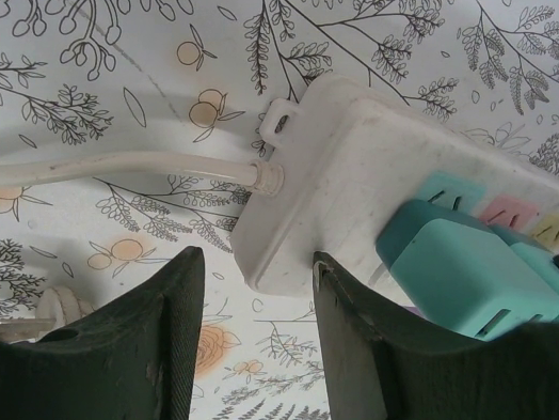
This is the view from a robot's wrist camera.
Estimate how far the point at (176, 104) lies from the point at (515, 267) in the physical scene. Round it.
=> 0.12 meters.
What's the distance from my viewpoint to the point at (246, 364)? Round it.
=> 0.23 meters.
Find the distance between the point at (515, 267) and the camera. Round it.
=> 0.13 meters.
Tell me the distance between the camera and the point at (176, 104). Round it.
=> 0.13 meters.
Tell me the distance between the camera and the point at (358, 344). Round it.
=> 0.08 meters.
does the point at (414, 322) sit further than 0.2 meters away from the lens
=> No.
